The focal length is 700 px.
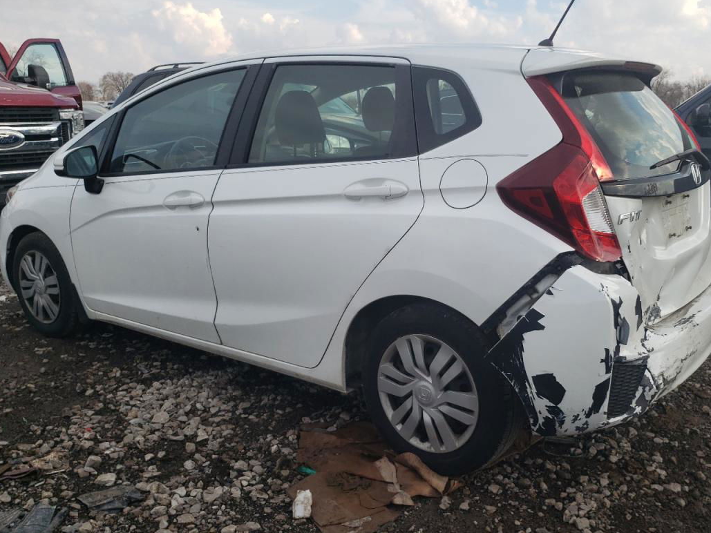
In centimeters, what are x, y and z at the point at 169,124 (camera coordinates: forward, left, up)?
(369, 97, 74)

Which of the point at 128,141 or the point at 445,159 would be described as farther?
the point at 128,141

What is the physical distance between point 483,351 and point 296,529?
934mm

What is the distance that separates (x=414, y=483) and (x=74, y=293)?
99.8 inches

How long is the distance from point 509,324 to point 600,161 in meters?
0.65

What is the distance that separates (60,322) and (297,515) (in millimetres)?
2443

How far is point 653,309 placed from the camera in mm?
2525

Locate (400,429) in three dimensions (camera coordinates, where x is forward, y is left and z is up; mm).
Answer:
(2848, -182, -657)

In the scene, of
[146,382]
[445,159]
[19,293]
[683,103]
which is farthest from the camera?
[683,103]

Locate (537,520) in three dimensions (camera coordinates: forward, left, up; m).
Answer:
(2.57, -0.67, -0.93)

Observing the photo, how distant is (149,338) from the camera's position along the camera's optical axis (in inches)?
178

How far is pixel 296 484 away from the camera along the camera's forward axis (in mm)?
2816

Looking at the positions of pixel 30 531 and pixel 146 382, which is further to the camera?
pixel 146 382

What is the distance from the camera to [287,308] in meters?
3.06

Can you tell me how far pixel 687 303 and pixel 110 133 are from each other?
10.0 ft

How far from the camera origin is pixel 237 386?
3756 mm

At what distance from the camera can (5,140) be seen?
23.0 ft

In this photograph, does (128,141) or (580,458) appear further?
(128,141)

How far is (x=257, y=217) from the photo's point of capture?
3.06 metres

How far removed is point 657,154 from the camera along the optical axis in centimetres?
271

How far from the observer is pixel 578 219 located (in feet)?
7.55

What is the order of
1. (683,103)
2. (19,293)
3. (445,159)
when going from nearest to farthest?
(445,159), (19,293), (683,103)

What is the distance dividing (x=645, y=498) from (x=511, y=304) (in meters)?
1.02
